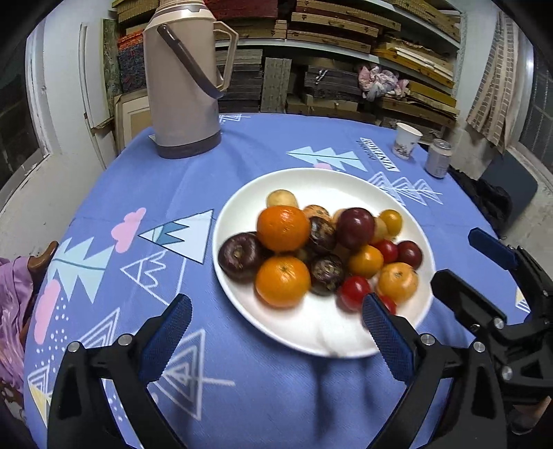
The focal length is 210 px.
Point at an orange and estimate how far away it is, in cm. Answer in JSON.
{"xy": [283, 228], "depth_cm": 16.8}
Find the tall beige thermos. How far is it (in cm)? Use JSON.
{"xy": [183, 79], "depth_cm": 27.7}
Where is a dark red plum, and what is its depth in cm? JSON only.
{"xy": [355, 228], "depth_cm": 18.0}
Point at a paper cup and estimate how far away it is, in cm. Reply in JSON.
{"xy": [407, 140], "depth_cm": 42.2}
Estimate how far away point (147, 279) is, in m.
0.205
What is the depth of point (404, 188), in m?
0.366
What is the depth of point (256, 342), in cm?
17.4
